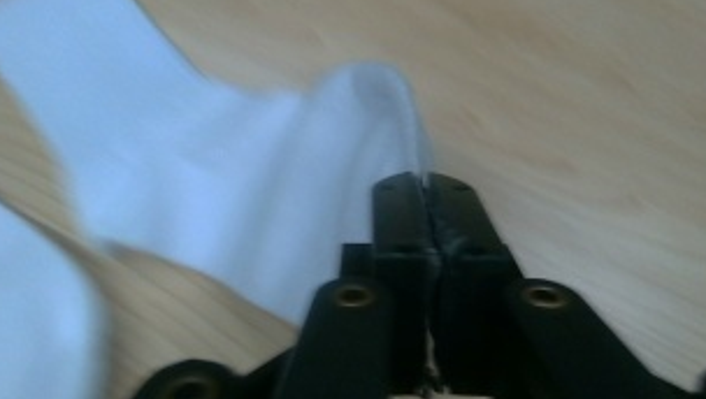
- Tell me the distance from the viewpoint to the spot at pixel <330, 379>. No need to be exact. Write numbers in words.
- Fifty-seven millimetres
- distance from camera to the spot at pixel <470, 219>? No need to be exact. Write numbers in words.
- Eighty-six millimetres
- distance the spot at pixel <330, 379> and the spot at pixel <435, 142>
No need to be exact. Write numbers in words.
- One hundred seventy-seven millimetres
